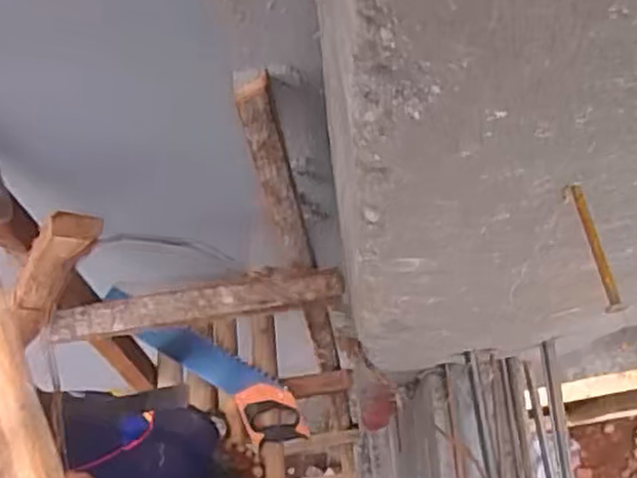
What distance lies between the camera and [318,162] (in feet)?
3.27

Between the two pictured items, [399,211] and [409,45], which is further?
[399,211]

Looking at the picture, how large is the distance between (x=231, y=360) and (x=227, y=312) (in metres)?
0.37

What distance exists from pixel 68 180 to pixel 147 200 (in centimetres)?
10.9

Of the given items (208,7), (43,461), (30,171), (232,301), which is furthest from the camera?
(232,301)

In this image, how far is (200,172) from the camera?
97.6 centimetres

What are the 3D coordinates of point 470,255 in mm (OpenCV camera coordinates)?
(72, 8, 332)

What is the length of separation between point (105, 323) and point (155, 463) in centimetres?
34.4

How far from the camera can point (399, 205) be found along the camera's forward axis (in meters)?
0.26

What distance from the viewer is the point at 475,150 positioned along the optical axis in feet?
0.71

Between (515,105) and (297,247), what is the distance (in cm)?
82.6

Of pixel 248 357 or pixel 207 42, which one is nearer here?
pixel 207 42

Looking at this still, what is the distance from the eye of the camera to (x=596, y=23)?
154mm

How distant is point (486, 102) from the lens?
188 mm

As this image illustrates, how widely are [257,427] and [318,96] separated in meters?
0.76

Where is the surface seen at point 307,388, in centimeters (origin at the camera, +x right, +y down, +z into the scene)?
(-2.3, 30.7, 145.1)

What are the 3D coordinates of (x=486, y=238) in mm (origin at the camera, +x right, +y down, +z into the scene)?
(74, 0, 306)

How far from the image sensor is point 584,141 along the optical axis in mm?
215

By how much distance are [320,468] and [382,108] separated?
2239mm

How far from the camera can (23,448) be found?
31.6 centimetres

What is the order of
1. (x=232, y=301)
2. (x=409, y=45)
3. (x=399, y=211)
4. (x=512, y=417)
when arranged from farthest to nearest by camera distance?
(x=232, y=301) → (x=512, y=417) → (x=399, y=211) → (x=409, y=45)

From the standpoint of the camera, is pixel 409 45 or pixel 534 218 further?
pixel 534 218

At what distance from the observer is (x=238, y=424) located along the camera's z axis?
1356 millimetres
